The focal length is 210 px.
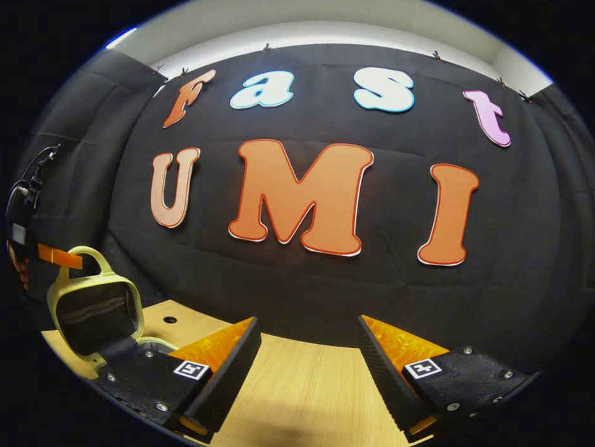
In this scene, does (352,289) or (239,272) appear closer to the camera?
(352,289)

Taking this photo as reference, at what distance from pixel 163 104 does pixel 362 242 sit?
3.662 ft

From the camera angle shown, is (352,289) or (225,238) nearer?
(352,289)

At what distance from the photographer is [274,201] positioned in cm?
50.0

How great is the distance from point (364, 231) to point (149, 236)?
0.725 m

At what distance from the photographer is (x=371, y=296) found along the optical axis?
47.1 centimetres

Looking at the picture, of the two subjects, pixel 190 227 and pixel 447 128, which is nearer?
pixel 447 128

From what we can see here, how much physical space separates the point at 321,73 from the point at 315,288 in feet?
2.433

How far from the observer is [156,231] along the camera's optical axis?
2.003 feet

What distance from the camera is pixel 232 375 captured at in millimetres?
74

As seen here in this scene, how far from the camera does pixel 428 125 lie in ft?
1.353

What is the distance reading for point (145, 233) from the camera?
0.626 m

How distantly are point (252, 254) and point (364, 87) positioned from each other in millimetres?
627

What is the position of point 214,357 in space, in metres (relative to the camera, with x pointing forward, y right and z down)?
(0.081, -0.046, 0.080)

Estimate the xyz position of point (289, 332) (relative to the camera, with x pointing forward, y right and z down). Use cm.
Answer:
(56.2, -2.9, 38.6)

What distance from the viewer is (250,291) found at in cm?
55.0

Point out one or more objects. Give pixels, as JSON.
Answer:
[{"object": "handle", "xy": [87, 256]}]

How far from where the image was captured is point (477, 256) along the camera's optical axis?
39.4cm
